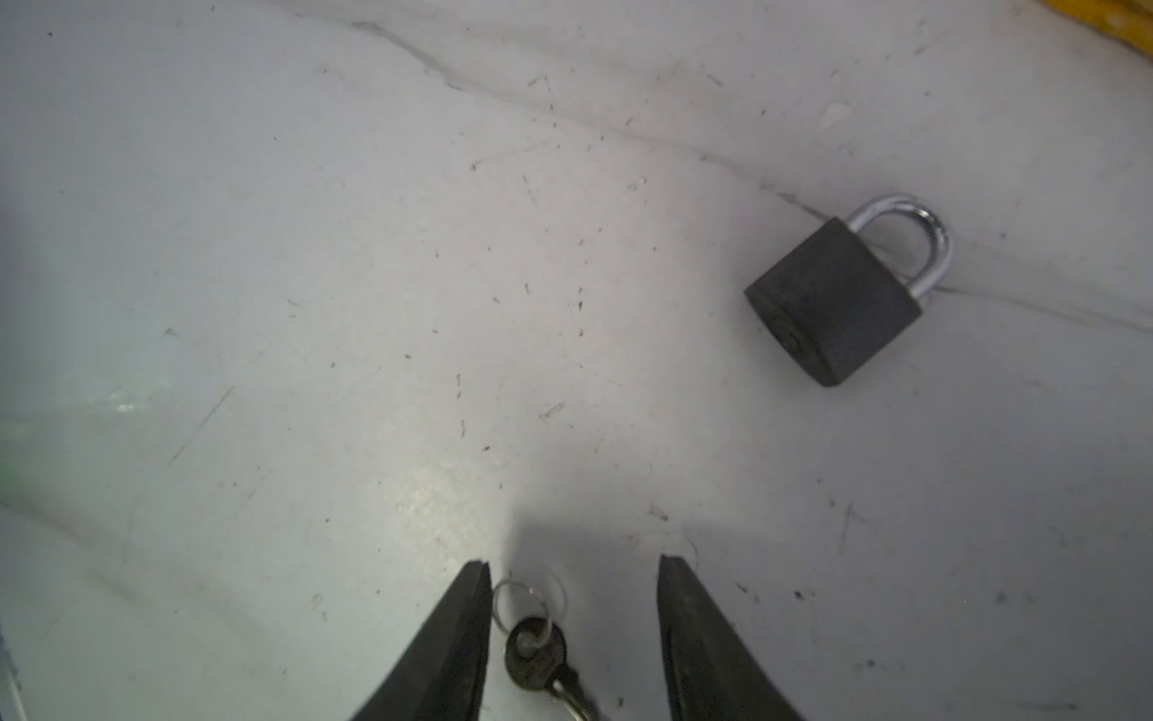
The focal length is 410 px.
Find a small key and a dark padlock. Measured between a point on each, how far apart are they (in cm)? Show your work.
Small key: at (537, 656), depth ≈ 10.5 cm
Dark padlock: at (835, 298), depth ≈ 10.2 cm
Gap across the image ≈ 11.4 cm
Depth gap = 10.5 − 10.2 = 0.3 cm
Straight-line distance = √(gap across the image² + depth gap²) = √(11.4² + 0.3²) = 11.4 cm
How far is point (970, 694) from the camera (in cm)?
9.6
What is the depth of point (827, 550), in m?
0.104
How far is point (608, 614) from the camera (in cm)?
10.6
